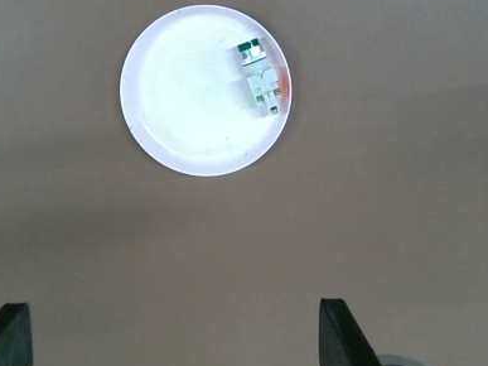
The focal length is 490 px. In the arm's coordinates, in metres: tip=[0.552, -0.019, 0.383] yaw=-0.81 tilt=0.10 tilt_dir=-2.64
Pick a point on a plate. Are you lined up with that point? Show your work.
Plate: pixel (189, 109)
Going straight down, the gripper lands at: (209, 116)
Error right in the picture ≈ -0.021 m
Error up in the picture ≈ 0.008 m
Picture right, in the arm's axes = (cos(yaw), sin(yaw)) = (cos(-0.81), sin(-0.81)) = (0.689, -0.724)
Picture up, in the arm's axes = (-sin(yaw), cos(yaw)) = (0.724, 0.689)
Move = error right × picture right + error up × picture up = -0.021 × (0.689, -0.724) + 0.008 × (0.724, 0.689) = (-0.009, 0.021) m
New position = tip + move = (0.552, -0.019) + (-0.009, 0.021) = (0.543, 0.002) m
Length of the move = √((-0.009)² + 0.021²) = 0.023 m
Lined up (within 0.02 m)? 0.023 ≥ 0.02, so no
